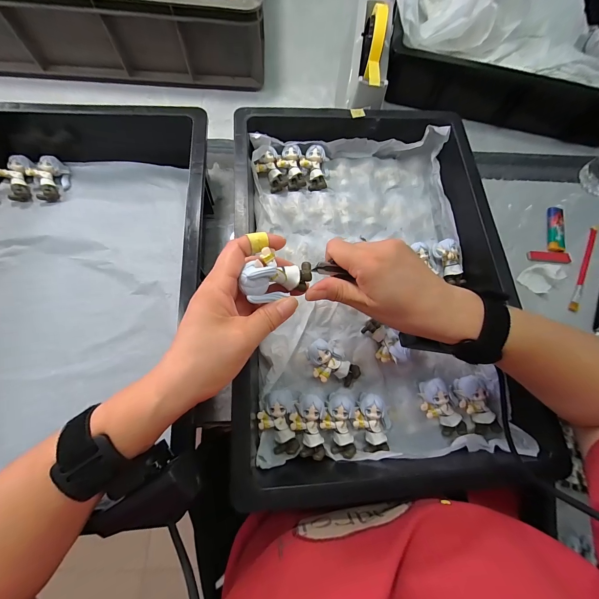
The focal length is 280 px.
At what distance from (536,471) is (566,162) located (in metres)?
0.481

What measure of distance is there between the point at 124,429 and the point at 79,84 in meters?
0.629

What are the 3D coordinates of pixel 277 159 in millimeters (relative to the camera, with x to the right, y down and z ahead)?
(-31, -197, 387)

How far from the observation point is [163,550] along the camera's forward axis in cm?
94.3

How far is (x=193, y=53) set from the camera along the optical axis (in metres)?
0.430

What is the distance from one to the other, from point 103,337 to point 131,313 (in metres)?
0.040

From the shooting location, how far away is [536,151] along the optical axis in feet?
1.518

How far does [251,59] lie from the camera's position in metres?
0.448

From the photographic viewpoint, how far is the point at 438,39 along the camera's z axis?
431mm

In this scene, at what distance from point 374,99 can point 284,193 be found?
190 mm

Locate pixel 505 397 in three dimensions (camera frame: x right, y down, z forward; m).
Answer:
(0.225, 0.106, 0.307)

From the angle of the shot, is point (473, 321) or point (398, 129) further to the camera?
point (398, 129)

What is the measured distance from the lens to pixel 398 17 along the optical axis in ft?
1.386

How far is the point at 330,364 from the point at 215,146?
0.387 m

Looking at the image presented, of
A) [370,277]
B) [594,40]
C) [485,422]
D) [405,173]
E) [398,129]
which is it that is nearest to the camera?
[370,277]

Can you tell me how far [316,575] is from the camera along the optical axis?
0.656 ft

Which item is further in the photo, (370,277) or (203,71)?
(203,71)

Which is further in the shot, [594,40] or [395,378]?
[594,40]

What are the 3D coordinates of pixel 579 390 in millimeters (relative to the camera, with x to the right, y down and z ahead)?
(230, 75, 230)

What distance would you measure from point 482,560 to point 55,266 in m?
0.515

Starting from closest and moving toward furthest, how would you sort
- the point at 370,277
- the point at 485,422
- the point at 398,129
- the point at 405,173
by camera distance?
1. the point at 370,277
2. the point at 485,422
3. the point at 398,129
4. the point at 405,173

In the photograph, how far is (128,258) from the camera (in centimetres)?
36.5

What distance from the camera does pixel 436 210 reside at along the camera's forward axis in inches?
15.94
